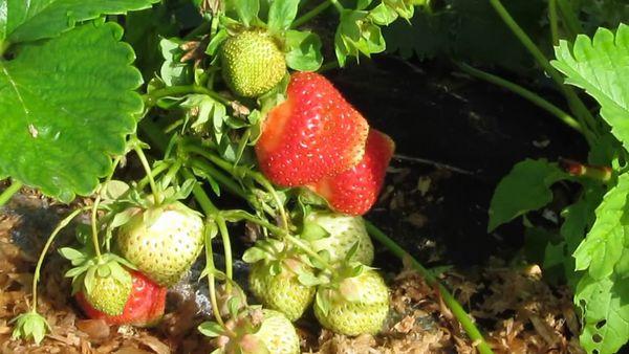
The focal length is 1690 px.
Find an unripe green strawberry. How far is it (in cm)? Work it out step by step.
Position in the image: (163, 241)
Edge pixels: (123, 255), (202, 227)
Span in pixels = √((202 - 123)² + (255 - 227)²) = 84 px
Physical span ≈ 3.0 cm
Distance = focal length × physical span / span in pixels = 1690 × 3.0 / 84 = 60.4 cm
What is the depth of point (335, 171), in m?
0.61
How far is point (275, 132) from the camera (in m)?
0.59
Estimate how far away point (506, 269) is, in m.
0.66
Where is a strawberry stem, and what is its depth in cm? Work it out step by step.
Position in the image: (527, 96)
Edge pixels: (458, 63), (592, 137)
Span in pixels = √((592 - 458)² + (137 - 63)²) = 153 px
Physical span ≈ 6.4 cm
Distance = focal length × physical span / span in pixels = 1690 × 6.4 / 153 = 70.7 cm
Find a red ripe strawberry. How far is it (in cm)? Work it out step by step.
Position in the image: (310, 133)
Edge pixels: (272, 180), (342, 96)
Span in pixels = √((342 - 272)² + (180 - 96)²) = 109 px
Physical span ≈ 3.9 cm
Distance = focal length × physical span / span in pixels = 1690 × 3.9 / 109 = 60.5 cm
